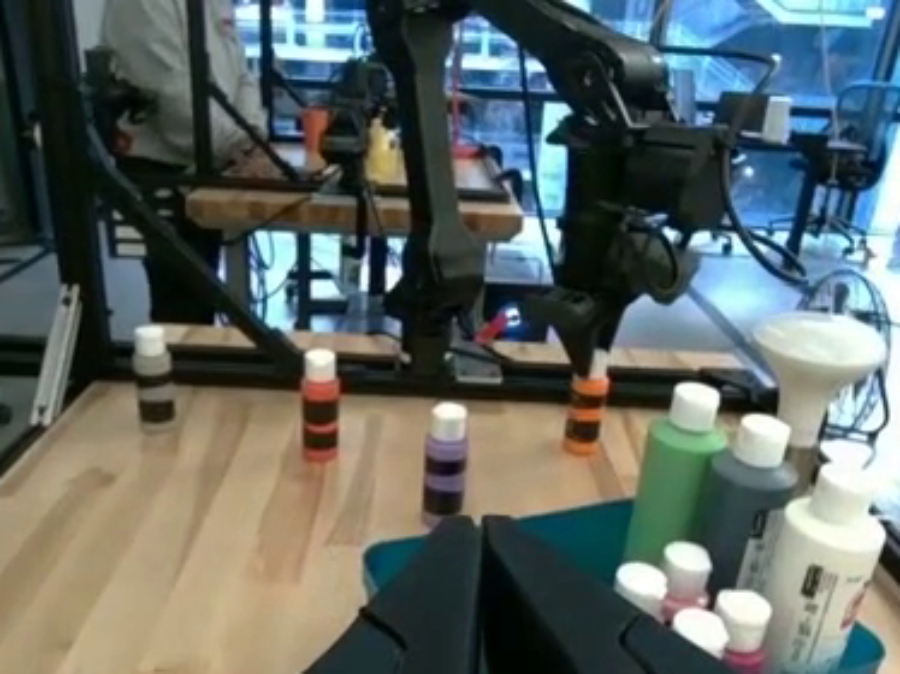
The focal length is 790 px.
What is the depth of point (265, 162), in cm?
184.4
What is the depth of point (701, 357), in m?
0.969
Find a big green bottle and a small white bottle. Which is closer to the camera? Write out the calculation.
Big green bottle: pixel (682, 444), depth ≈ 47.9 cm
Small white bottle: pixel (641, 576), depth ≈ 41.3 cm
Comparison: 41.3 < 47.9
Answer: small white bottle
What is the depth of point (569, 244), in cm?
64.6
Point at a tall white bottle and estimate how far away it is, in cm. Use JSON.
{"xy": [833, 537], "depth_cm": 39.1}
